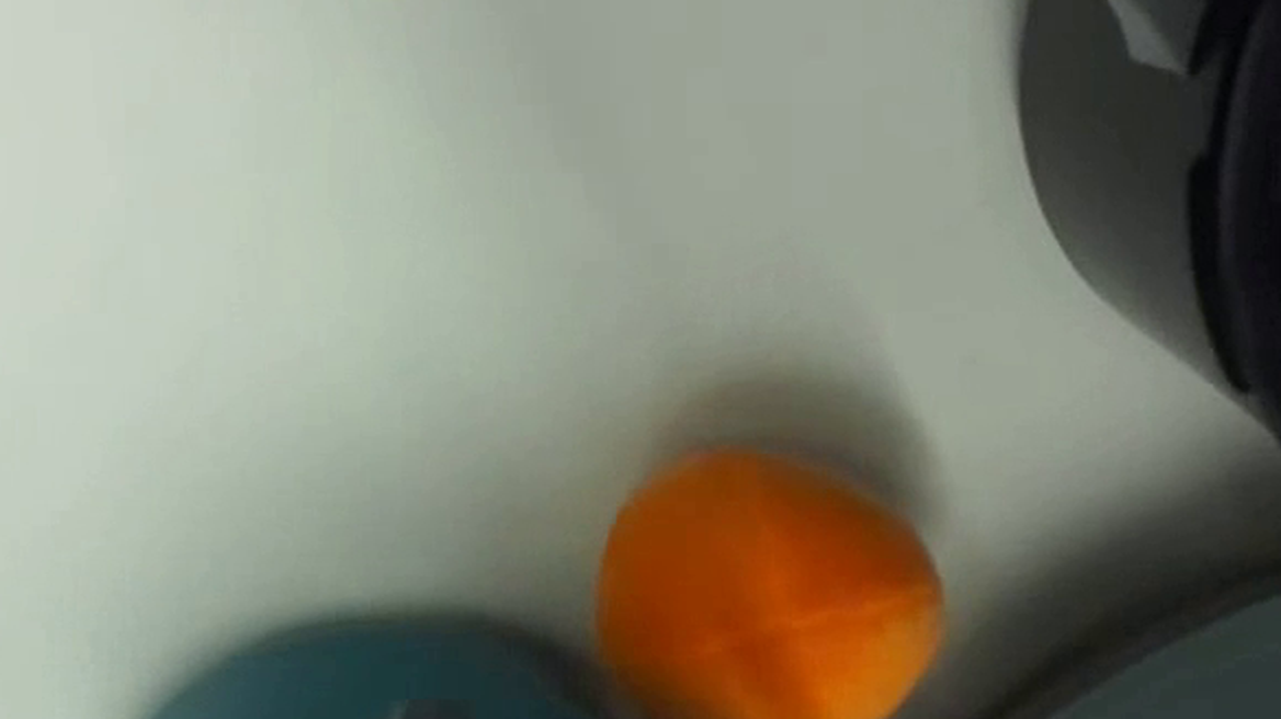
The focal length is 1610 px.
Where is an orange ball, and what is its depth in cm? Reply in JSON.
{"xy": [771, 588], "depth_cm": 26.3}
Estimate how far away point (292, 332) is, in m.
0.276
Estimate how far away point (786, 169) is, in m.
0.274
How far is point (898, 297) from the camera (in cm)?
28.6
